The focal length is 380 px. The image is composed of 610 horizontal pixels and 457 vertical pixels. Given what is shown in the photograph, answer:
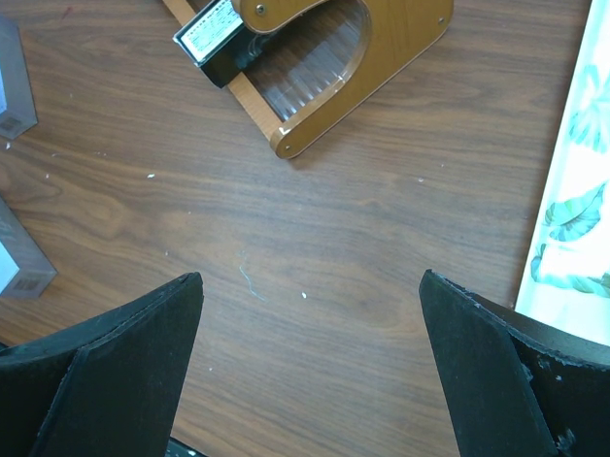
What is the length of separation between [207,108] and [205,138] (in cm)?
3.4

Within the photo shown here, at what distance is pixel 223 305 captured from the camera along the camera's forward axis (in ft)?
1.163

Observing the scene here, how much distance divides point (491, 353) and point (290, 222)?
26.9 centimetres

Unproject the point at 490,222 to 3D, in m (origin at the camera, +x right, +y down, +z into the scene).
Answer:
(0.145, -0.005, 0.296)

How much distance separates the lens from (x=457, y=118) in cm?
31.9

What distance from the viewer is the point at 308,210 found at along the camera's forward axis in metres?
0.346

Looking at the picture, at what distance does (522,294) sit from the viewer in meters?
0.268

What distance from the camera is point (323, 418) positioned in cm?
30.7

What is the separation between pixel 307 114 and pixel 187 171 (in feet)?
0.488

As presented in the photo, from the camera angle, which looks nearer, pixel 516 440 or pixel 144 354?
pixel 516 440

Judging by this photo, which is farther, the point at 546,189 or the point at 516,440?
the point at 546,189

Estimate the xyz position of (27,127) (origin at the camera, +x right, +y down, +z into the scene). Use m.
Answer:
(-0.347, -0.126, 0.482)

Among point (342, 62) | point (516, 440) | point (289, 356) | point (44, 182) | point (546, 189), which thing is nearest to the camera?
point (516, 440)

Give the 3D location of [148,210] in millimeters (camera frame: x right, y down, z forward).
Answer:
(-164, -19, 402)

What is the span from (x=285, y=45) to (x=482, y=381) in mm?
373

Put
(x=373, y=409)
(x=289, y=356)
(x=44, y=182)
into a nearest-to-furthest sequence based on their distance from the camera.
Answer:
(x=373, y=409), (x=289, y=356), (x=44, y=182)

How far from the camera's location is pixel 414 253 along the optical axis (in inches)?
12.18

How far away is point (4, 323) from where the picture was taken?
0.436 meters

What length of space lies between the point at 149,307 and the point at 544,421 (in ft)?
0.317

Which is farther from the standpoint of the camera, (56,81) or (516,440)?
(56,81)

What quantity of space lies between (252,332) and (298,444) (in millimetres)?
100

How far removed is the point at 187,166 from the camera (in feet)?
1.302

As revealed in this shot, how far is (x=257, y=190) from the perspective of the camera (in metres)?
0.366
